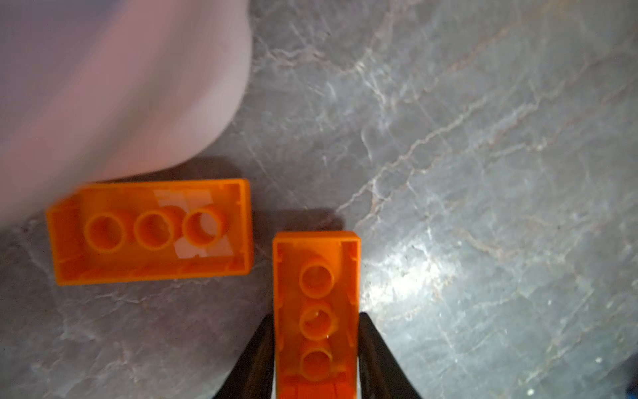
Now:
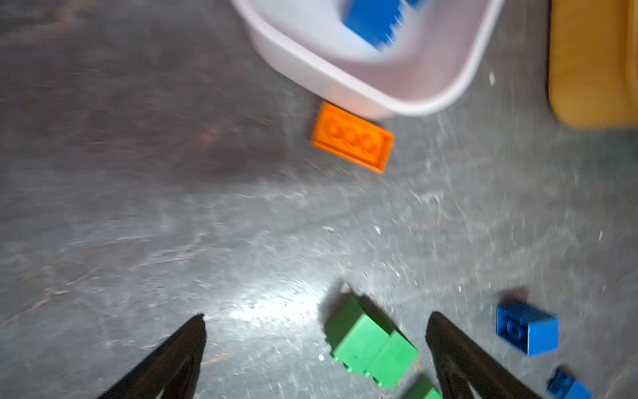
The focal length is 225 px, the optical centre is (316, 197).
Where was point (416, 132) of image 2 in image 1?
[320, 132]
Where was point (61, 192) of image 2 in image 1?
out of view
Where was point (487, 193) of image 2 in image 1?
[538, 185]
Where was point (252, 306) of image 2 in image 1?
out of view
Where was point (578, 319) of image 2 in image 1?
out of view
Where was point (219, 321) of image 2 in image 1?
out of view
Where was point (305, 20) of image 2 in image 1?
out of view
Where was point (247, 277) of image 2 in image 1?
out of view
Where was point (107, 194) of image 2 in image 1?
out of view
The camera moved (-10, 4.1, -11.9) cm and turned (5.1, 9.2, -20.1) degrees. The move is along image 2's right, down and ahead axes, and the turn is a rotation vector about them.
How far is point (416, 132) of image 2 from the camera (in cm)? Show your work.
Match in image 1: (320, 132)
Lens distortion: small
Corrected for the turn = (320, 132) rotated by (-5.1, -9.2, 20.1) degrees = (303, 152)
Disparity in x = 303 − 416 = -113 px
Pixels from centre = 303 − 316 = -13 px
Depth = (focal length × move right − pixels from centre × move ahead) ÷ disparity = (225 × (-10) − (-13) × (-11.9)) ÷ (-113) = (-2250 − 154.7) ÷ (-113) = -2404.7 ÷ (-113) = 21.3 cm
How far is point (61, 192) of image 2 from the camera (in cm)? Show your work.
Match in image 1: out of view, so can't triangulate
Depth ≈ 15.8 cm
